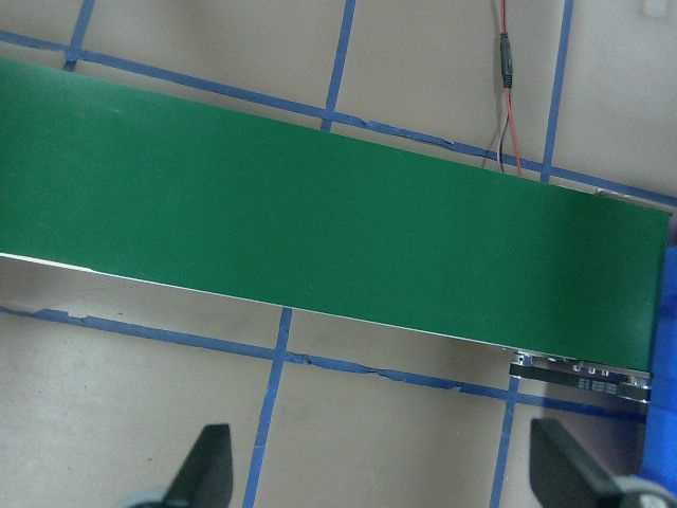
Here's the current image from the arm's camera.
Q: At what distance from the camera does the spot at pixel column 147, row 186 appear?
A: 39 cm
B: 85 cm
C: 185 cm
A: A
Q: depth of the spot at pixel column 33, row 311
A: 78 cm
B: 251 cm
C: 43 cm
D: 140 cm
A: C
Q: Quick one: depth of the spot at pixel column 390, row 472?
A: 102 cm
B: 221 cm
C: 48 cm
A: C
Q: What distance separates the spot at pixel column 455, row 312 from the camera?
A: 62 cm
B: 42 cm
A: B
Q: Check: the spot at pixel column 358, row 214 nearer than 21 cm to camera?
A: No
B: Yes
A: A
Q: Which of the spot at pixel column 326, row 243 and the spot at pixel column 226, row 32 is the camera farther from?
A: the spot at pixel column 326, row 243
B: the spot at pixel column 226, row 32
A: B
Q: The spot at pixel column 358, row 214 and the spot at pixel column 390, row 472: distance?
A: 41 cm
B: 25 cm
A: B
